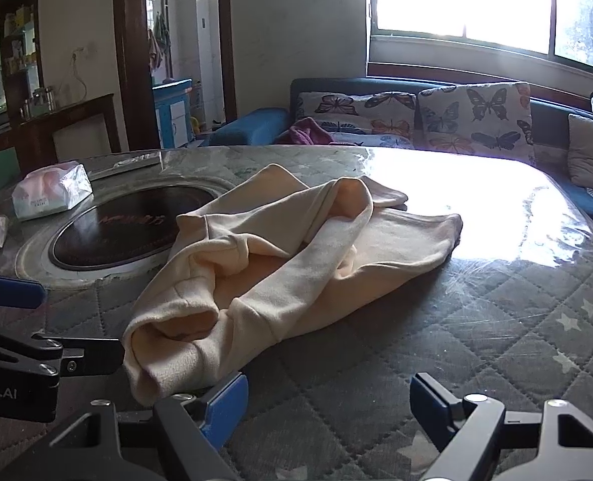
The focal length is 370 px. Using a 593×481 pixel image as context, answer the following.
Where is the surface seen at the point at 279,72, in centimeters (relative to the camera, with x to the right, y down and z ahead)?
(-11.3, -98.6, 203.8)

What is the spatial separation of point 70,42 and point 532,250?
3069mm

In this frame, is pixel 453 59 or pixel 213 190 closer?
pixel 213 190

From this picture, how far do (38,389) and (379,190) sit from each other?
41.6 centimetres

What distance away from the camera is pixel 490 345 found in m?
0.227

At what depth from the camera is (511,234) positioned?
14.44 inches

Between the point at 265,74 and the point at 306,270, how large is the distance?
2064 mm

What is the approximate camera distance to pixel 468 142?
66.81 inches

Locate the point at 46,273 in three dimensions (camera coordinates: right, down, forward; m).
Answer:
(-0.288, 0.027, 0.358)

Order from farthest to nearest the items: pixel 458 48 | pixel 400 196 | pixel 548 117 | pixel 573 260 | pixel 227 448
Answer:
1. pixel 458 48
2. pixel 548 117
3. pixel 400 196
4. pixel 573 260
5. pixel 227 448

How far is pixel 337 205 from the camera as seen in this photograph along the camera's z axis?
0.349 m

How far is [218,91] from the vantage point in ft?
14.452

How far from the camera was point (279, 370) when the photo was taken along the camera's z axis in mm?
224

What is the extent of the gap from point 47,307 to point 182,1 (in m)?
4.516

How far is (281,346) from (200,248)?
0.086 m

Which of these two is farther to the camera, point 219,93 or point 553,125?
point 219,93

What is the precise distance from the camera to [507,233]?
1.215 feet

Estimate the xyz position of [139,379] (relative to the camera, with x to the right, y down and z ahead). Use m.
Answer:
(-0.090, 0.074, 0.185)

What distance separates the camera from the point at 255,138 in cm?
150.1

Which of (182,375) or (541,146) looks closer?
(182,375)

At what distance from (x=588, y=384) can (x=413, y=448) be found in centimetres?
13.9

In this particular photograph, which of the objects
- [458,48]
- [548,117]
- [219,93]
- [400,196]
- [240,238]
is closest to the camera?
[240,238]

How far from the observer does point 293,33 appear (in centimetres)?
191.8
